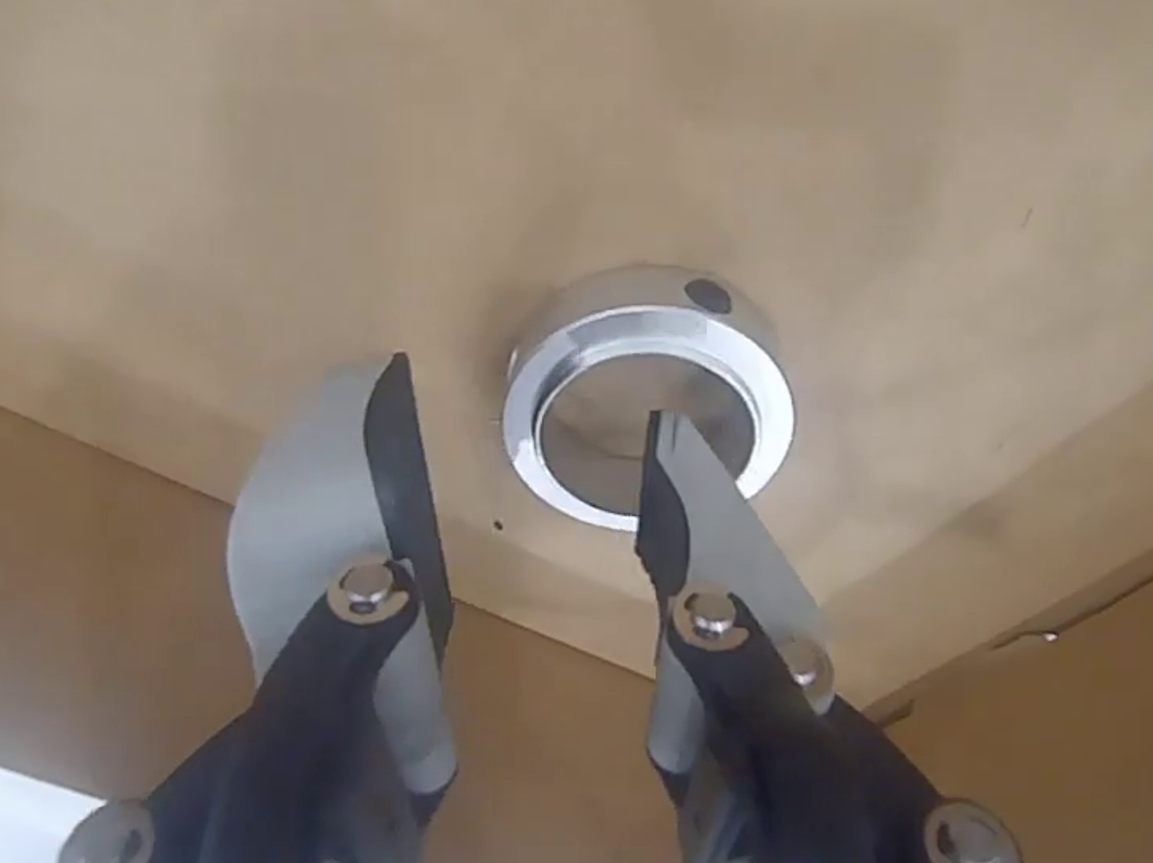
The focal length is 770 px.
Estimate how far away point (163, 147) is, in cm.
11.8
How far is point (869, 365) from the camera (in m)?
0.135
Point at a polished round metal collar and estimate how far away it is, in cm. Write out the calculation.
Pixel: (632, 339)
Edge pixels: (504, 434), (776, 356)
Size in pixels = √((776 − 504)² + (434 − 356)²) = 283 px
True size ≈ 4.7 cm
Distance = focal length × true size / size in pixels = 770 × 4.7 / 283 = 12.8 cm
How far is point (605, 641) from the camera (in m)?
0.191
